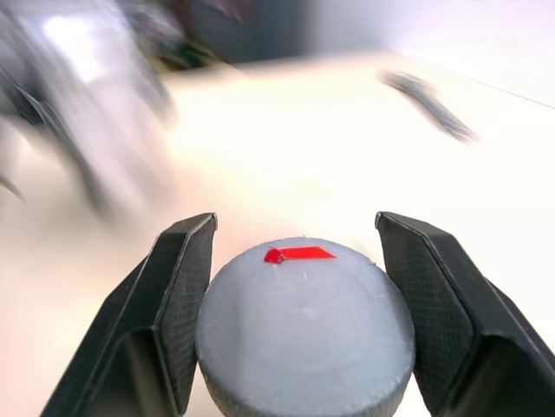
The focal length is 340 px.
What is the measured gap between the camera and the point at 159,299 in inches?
2.37

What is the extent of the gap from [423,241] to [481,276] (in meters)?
0.013

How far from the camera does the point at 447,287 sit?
63mm

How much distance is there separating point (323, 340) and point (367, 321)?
0.010 m

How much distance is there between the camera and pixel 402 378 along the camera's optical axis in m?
0.065

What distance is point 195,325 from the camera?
0.074 m

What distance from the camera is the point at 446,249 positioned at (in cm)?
7.0

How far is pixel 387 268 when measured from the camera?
0.091 meters

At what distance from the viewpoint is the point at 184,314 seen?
68mm

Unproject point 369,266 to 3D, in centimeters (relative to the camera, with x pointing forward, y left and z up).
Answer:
(8.3, -2.3, -1.5)

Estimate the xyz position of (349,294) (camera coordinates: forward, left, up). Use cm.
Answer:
(7.5, -1.7, -1.9)

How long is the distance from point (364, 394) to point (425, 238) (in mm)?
34

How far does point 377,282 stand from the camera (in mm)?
79

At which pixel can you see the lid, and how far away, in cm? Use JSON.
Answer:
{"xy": [303, 326], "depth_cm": 6.9}
